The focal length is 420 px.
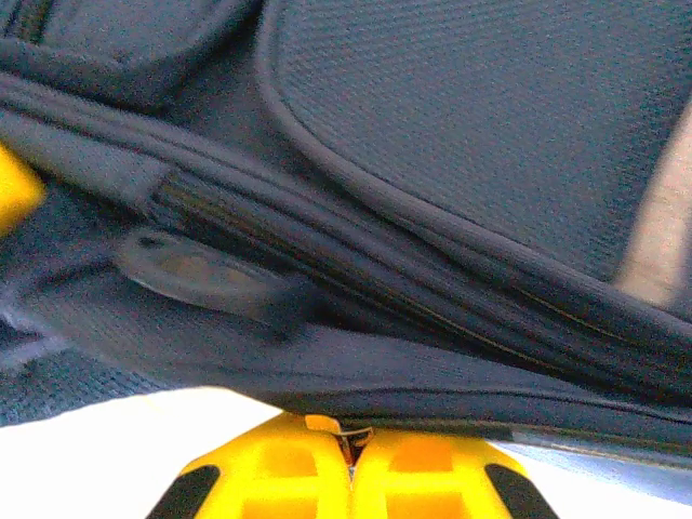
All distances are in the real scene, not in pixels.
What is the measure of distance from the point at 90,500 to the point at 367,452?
0.17 m

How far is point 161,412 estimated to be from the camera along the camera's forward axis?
7.11 inches

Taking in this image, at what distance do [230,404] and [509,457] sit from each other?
13.9 centimetres

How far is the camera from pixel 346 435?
0.237 ft

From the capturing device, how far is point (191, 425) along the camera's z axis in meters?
0.18

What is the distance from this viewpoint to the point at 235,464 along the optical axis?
0.212 feet

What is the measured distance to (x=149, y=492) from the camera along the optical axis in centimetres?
17.7

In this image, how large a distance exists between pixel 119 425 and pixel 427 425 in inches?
6.41

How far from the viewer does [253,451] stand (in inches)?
2.70

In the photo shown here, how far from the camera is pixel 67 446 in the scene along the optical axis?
0.18 m

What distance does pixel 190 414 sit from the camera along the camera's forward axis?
18.0 cm

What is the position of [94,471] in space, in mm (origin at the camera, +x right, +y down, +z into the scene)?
(-109, 91, 179)

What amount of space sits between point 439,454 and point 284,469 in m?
0.03

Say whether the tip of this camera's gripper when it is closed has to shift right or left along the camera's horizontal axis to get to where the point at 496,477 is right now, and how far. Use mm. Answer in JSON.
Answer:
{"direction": "right", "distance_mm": 20}

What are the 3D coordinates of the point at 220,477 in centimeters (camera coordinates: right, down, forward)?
(-1.9, 3.2, 6.1)

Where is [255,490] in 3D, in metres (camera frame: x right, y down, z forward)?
(-0.013, 0.032, 0.059)

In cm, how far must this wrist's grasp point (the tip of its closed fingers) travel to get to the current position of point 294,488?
3.6

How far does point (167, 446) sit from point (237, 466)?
0.14 m

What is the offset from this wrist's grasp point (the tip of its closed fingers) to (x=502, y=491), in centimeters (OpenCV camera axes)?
(2.0, -0.4, -3.6)

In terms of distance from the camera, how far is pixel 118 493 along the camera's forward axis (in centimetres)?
17.8
